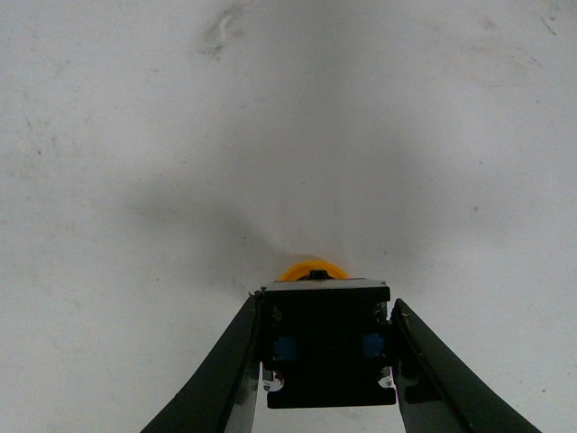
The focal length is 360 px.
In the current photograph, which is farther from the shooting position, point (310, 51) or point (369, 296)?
point (310, 51)

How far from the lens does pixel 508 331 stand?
0.164m

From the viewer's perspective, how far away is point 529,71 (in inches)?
6.78

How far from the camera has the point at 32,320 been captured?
165mm

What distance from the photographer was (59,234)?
167 mm

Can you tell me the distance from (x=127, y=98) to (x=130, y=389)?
13.6 centimetres

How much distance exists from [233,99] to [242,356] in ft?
0.429

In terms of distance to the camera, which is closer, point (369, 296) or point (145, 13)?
point (369, 296)

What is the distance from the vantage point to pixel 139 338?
0.538 feet

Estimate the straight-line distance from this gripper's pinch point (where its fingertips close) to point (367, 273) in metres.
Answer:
0.069

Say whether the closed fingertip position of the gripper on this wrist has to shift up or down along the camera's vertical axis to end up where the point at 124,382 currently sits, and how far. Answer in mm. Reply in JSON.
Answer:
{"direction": "down", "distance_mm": 52}

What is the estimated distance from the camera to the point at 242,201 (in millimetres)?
168

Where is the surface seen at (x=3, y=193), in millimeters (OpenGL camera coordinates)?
(-135, 13, -169)

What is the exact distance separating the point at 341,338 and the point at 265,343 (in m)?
0.019

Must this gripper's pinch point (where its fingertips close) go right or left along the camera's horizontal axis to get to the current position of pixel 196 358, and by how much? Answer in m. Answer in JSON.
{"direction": "left", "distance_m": 0.051}

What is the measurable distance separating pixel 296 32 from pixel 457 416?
170mm

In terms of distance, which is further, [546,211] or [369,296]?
[546,211]

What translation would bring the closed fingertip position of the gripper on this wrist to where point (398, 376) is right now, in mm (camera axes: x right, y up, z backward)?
(18, -16, 16)

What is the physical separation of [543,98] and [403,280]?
111 millimetres

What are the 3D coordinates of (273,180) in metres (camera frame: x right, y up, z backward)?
(-0.007, 0.019, -0.168)

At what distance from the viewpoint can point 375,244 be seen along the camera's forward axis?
0.166 meters

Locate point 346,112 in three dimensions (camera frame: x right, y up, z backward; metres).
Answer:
(0.028, 0.052, -0.171)

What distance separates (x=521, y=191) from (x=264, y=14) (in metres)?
0.150

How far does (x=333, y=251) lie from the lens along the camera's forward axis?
0.544ft

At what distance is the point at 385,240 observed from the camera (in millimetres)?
166
